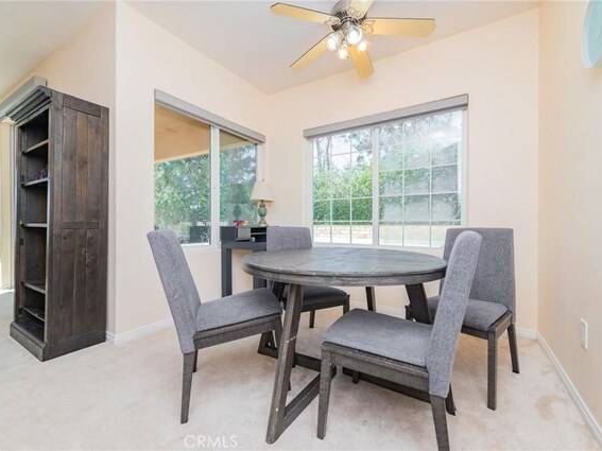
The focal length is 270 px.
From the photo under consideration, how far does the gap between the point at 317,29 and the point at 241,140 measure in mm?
1529

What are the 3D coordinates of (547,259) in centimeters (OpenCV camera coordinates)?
(180, 25, 192)

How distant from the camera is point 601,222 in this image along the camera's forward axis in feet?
3.97

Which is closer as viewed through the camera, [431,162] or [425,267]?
[425,267]

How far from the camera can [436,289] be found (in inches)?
100

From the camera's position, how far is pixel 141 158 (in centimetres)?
230

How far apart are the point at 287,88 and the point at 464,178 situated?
7.74ft

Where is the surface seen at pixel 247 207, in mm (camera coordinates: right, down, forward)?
(-675, -234, 3514)

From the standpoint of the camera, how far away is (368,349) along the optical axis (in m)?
1.07

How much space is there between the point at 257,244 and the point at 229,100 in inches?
66.7

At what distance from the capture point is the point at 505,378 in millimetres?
1591

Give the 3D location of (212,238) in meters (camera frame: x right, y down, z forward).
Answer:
(-0.96, 0.14, 2.99)

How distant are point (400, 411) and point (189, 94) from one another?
3.02 metres

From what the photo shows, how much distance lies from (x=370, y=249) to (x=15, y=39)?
3822 millimetres

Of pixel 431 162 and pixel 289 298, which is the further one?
pixel 431 162

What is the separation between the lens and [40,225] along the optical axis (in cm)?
211

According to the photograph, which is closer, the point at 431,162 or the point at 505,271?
the point at 505,271

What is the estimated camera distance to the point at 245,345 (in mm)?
2089

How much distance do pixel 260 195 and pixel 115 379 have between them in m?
2.17

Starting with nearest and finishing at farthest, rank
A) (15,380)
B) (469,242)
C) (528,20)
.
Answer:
1. (469,242)
2. (15,380)
3. (528,20)

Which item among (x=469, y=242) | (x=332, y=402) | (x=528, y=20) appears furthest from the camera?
(x=528, y=20)

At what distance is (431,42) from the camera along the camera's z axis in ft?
8.27

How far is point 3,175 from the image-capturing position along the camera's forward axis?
12.6 feet
